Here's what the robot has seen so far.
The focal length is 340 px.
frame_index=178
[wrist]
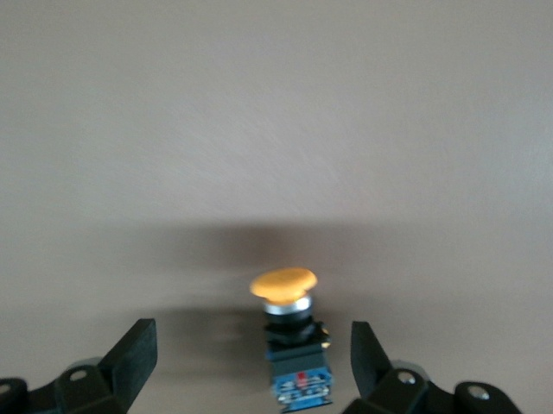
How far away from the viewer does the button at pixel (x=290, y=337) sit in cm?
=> Approximately 20.3 centimetres
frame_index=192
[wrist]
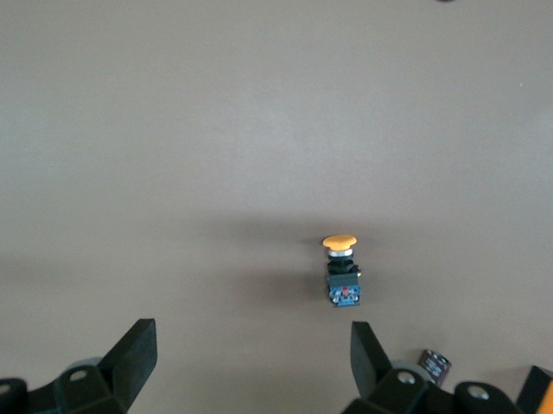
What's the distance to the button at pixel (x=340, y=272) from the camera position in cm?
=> Approximately 39.5 centimetres
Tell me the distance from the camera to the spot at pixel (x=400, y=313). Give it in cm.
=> Approximately 41.6 centimetres
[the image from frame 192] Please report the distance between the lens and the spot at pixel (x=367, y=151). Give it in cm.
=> Approximately 39.9 centimetres
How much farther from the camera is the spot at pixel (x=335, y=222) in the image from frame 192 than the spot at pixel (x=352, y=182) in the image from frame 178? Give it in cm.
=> 19.1 centimetres
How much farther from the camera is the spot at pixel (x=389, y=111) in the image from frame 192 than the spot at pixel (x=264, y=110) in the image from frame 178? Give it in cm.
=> 17.9 centimetres
